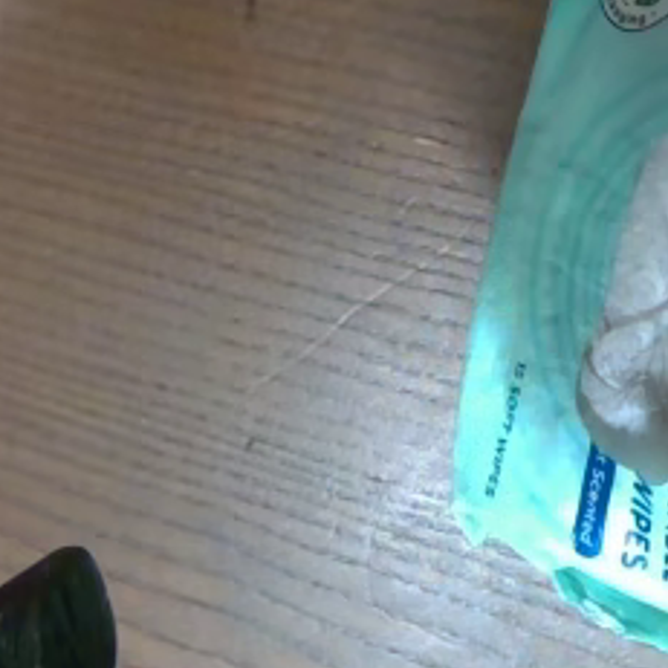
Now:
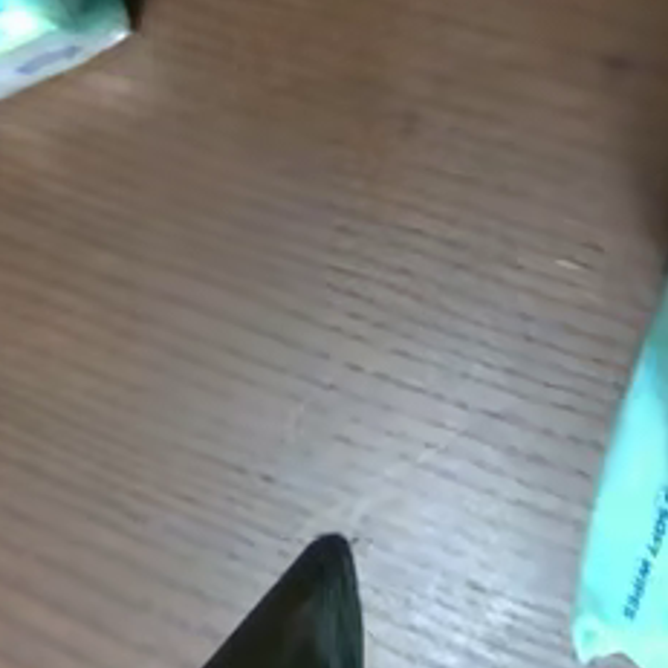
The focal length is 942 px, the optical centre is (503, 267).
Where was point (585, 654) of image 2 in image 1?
[473, 537]
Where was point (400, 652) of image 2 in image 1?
[309, 546]
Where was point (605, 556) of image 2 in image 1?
[470, 437]
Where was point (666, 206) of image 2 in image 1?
[518, 72]
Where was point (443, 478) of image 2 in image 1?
[330, 372]
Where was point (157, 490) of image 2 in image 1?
[61, 405]
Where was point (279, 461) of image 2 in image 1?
[170, 367]
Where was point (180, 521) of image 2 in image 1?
[87, 435]
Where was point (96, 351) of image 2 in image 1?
out of view
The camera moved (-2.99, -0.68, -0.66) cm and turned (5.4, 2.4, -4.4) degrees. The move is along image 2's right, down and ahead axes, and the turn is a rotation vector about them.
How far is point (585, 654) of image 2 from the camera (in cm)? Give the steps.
In image 1: (473, 537)
Lens distortion: small
Corrected for the turn = (473, 537) rotated by (-5.4, -2.4, 4.4) degrees = (407, 632)
Shift in x = 407 - 585 = -178 px
Pixels from centre = 407 - 503 = -96 px
Depth = (focal length * move right - pixels from centre * move ahead) / shift = (942 * (-2.99) - (-96) * (-0.66)) / (-178) = (-2816.58 - 63.36) / (-178) = -2879.94 / (-178) = 16.2 cm
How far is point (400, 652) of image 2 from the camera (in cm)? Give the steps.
In image 1: (309, 546)
Lens distortion: small
Corrected for the turn = (309, 546) rotated by (-5.4, -2.4, 4.4) degrees = (235, 631)
Shift in x = 235 - 400 = -165 px
Pixels from centre = 235 - 503 = -268 px
Depth = (focal length * move right - pixels from centre * move ahead) / shift = (942 * (-2.99) - (-268) * (-0.66)) / (-165) = (-2816.58 - 176.88) / (-165) = -2993.46 / (-165) = 18.1 cm
